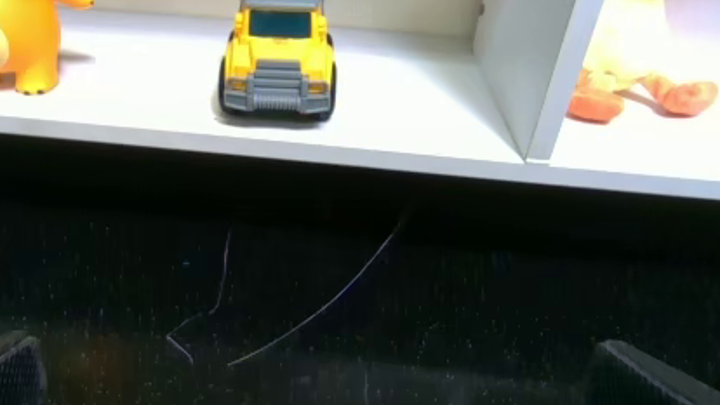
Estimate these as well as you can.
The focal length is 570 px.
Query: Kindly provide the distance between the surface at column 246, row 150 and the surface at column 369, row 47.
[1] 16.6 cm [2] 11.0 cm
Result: [1]
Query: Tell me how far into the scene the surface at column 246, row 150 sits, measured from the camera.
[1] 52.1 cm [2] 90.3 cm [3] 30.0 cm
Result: [3]
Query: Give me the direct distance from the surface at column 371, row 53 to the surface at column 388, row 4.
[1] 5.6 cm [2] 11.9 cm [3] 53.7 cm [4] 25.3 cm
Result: [1]
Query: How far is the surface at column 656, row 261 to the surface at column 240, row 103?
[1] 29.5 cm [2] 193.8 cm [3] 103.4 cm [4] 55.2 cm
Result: [1]
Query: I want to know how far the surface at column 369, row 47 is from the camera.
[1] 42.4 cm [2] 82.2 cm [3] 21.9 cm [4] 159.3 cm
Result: [1]
